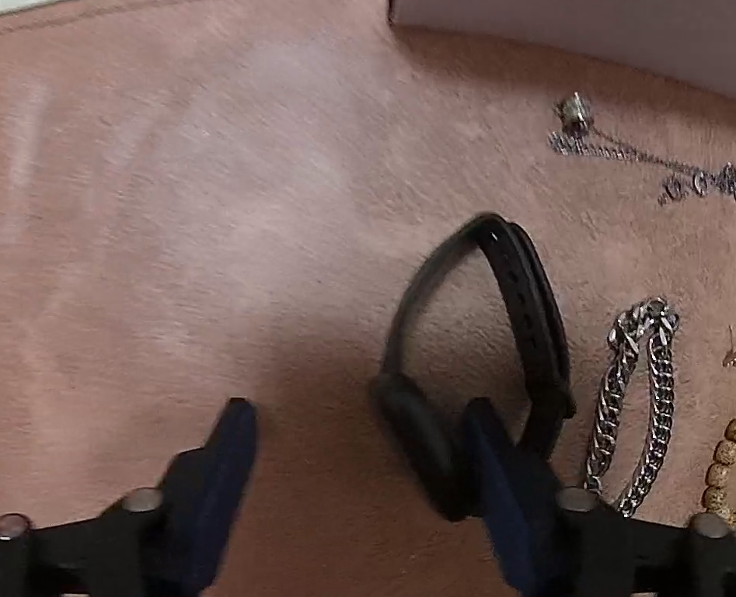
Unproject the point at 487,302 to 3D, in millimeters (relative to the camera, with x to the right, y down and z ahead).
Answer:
(34, 1, 133)

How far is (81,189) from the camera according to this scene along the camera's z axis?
128mm

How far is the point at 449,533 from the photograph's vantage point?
0.132 m

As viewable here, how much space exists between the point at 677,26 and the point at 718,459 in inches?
5.94

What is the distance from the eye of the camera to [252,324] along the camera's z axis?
130 millimetres

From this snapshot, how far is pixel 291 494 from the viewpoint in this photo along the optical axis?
0.130m

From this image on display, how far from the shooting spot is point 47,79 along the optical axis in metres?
0.127

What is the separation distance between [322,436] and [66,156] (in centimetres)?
12.0

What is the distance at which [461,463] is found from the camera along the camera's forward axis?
10.6 cm

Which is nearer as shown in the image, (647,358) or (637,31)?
(637,31)

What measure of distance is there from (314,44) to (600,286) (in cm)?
11.5

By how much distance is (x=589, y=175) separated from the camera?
0.442 feet

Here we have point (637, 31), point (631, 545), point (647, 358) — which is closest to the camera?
point (631, 545)

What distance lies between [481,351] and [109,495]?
0.124m

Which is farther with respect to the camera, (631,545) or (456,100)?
(456,100)

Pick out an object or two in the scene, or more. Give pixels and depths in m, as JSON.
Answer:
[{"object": "black wristband", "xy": [517, 285], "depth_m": 0.124}]

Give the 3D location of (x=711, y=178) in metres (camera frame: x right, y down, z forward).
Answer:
(0.125, -0.042, 0.137)

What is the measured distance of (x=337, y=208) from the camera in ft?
0.431
